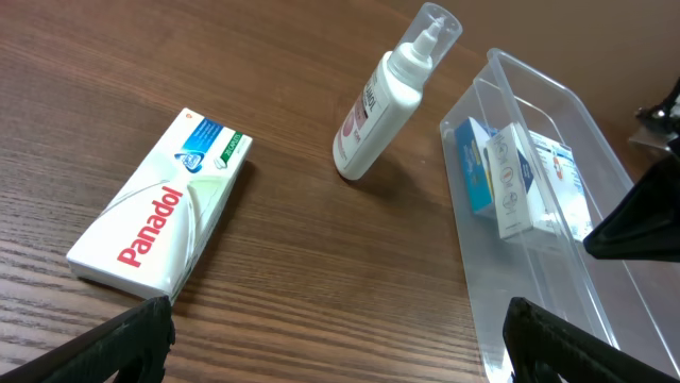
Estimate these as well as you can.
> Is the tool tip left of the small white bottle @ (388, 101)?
Yes.
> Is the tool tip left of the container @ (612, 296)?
Yes.
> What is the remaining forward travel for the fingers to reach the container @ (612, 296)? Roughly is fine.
I'd say 15 centimeters.
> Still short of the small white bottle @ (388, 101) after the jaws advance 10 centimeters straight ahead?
Yes.
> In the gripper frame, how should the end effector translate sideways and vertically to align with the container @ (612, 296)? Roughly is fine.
It's 23 centimeters right and 13 centimeters down.
